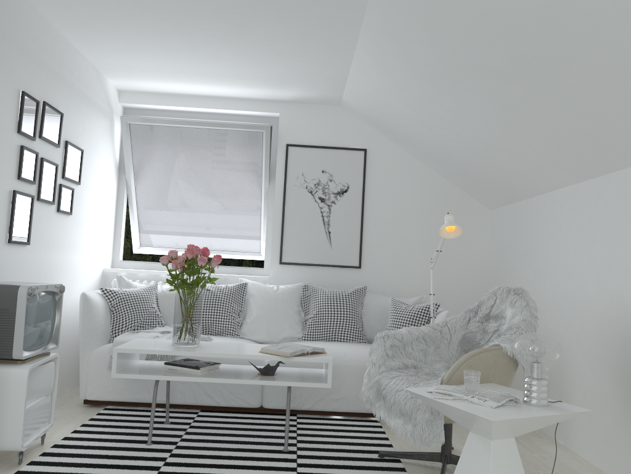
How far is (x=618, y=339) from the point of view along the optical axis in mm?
2883

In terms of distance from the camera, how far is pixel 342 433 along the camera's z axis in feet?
11.1

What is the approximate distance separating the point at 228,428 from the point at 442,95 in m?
2.47

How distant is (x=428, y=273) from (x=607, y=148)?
223cm

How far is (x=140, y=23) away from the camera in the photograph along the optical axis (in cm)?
345

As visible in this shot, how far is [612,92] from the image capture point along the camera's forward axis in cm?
241

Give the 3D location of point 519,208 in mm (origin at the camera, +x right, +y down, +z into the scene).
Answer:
(1597, -219, 4272)

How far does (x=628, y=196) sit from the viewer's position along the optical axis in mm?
2861

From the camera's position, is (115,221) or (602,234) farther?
(115,221)

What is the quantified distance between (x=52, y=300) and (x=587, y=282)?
9.89 feet

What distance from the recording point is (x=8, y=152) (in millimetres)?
3080

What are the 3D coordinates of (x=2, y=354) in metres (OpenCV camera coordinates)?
(-1.46, 0.55, 2.55)

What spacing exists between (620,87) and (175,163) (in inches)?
143

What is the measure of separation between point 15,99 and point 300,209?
7.87ft

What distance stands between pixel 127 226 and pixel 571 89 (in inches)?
310

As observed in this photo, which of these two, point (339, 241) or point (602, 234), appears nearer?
point (602, 234)

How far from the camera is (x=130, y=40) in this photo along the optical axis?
372 cm

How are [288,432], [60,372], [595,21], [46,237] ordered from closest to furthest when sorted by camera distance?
[595,21]
[288,432]
[46,237]
[60,372]

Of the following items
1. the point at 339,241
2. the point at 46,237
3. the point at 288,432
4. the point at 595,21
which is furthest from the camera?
the point at 339,241

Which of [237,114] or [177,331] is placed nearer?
[177,331]

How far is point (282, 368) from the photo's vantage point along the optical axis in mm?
3405

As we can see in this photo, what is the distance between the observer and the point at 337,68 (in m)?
4.02

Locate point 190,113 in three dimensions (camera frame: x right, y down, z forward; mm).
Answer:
(-1150, -1127, 5010)
